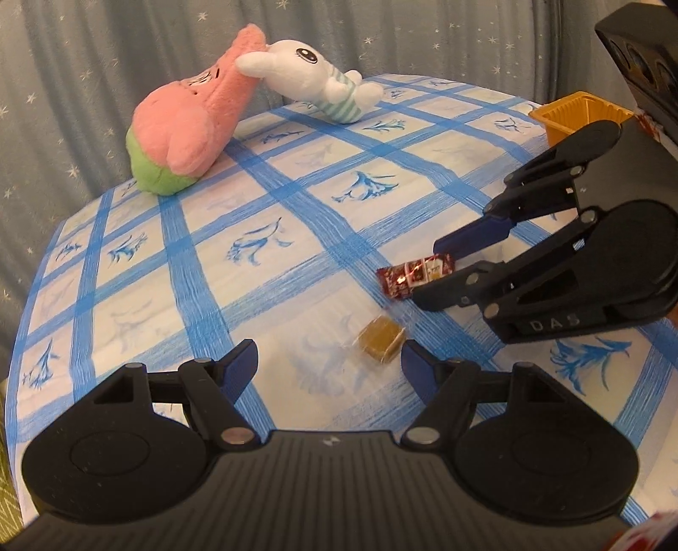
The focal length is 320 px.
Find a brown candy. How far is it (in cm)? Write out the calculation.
Location: (380, 342)
Opposite edges: (369, 355), (394, 320)
Apparent size = √((394 − 369)² + (355 − 320)²) = 43 px
True size ≈ 2.3 cm
Depth = focal length × true size / apparent size = 320 × 2.3 / 43 = 17.1 cm
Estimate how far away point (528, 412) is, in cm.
6.0
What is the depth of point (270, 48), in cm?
33.1
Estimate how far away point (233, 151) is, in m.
0.422
